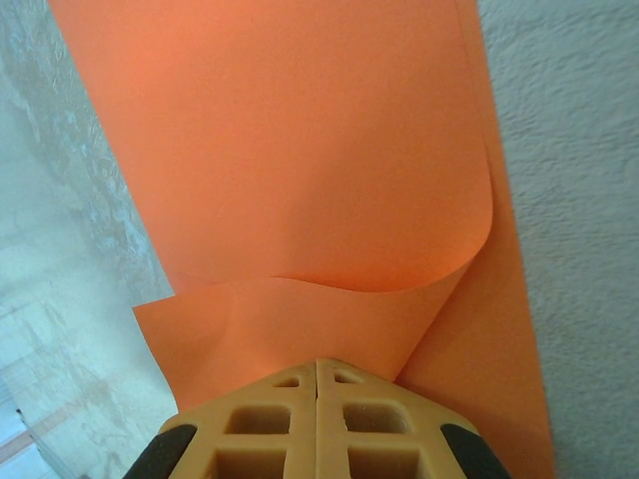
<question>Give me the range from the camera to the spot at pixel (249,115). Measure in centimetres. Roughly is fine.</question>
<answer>about 8 centimetres</answer>
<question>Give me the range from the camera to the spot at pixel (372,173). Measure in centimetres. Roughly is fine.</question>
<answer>about 6 centimetres</answer>
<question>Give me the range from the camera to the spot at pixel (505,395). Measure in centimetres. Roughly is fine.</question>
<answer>about 7 centimetres</answer>
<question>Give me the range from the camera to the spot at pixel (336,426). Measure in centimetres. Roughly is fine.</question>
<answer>about 6 centimetres</answer>
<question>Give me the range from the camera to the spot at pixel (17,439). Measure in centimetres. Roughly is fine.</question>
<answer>about 60 centimetres</answer>
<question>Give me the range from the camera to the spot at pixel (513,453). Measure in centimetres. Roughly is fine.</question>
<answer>about 7 centimetres</answer>
